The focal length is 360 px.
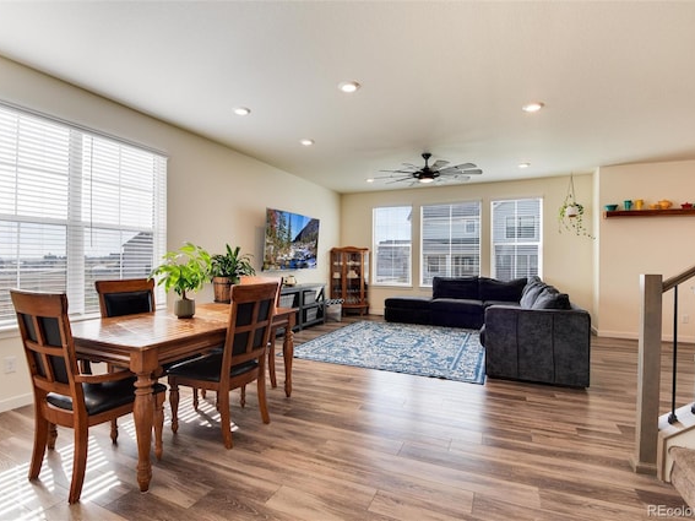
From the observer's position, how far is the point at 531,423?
2686 millimetres

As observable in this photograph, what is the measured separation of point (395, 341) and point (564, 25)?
392cm

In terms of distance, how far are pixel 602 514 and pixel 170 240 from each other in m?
4.23

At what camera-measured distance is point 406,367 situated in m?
3.95

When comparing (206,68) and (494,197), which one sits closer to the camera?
(206,68)

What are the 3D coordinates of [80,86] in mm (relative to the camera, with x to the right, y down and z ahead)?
(-2395, -1558, 3136)

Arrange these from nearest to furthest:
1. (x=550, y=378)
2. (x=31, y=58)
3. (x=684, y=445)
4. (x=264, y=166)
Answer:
(x=684, y=445), (x=31, y=58), (x=550, y=378), (x=264, y=166)

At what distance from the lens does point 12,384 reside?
2.78m

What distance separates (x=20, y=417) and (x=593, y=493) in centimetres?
380

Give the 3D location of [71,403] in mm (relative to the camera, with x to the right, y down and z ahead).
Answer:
(-1402, 728, 1777)

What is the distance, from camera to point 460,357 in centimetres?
437

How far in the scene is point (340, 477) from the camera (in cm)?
198

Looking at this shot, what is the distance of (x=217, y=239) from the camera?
473cm

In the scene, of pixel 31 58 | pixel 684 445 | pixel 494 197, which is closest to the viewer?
pixel 684 445

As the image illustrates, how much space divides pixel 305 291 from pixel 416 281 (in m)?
2.58

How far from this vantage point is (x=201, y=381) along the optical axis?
2.27 metres

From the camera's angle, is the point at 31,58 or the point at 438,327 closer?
the point at 31,58

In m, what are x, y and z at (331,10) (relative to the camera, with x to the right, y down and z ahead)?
(-0.10, -1.51, 2.17)

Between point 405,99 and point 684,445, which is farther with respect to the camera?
point 405,99

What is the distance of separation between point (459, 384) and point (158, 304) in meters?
3.31

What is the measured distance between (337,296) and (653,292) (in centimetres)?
586

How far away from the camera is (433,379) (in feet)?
11.8

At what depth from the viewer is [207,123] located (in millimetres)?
3999
